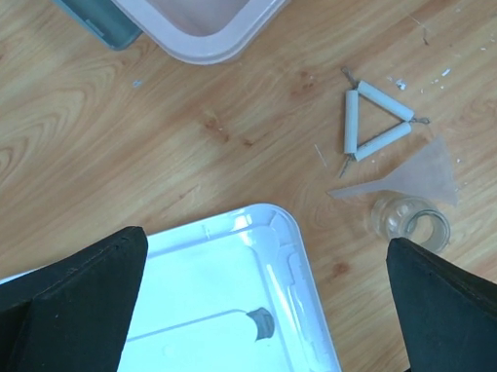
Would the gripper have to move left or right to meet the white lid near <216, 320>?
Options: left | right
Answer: left
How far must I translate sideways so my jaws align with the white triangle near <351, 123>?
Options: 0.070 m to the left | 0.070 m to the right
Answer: 0.070 m to the right
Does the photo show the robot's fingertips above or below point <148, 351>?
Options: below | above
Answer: above
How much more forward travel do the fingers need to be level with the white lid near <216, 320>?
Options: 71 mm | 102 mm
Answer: 71 mm
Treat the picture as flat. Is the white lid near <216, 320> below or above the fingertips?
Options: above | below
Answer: below
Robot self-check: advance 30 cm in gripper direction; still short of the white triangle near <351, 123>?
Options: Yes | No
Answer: No
